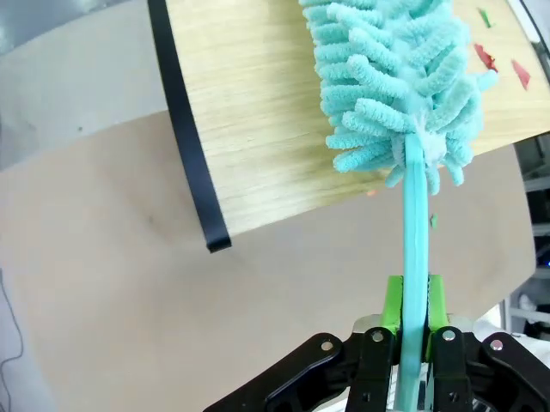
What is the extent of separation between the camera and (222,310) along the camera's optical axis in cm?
48.6

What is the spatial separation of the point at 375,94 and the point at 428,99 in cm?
2.5

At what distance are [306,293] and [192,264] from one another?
219mm

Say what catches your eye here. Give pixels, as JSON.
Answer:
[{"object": "duster", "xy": [390, 76]}, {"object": "board", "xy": [248, 102]}]

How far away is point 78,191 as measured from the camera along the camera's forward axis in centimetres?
39.0

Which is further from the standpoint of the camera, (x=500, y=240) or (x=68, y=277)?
(x=500, y=240)

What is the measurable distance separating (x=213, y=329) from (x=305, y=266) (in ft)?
0.668

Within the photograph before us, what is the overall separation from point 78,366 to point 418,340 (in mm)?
467

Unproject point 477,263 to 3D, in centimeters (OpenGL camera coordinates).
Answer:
(44.8, -9.6, -60.8)

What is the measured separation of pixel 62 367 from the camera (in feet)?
1.132

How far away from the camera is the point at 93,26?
0.907m

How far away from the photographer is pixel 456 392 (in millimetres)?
73

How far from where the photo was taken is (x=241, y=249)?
51.3 centimetres

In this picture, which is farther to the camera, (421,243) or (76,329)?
(76,329)

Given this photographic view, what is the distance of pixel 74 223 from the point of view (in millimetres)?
383

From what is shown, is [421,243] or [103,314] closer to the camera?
[421,243]

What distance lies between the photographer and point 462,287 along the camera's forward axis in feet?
1.957

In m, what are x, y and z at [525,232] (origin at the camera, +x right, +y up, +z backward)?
(0.670, -0.028, -0.667)
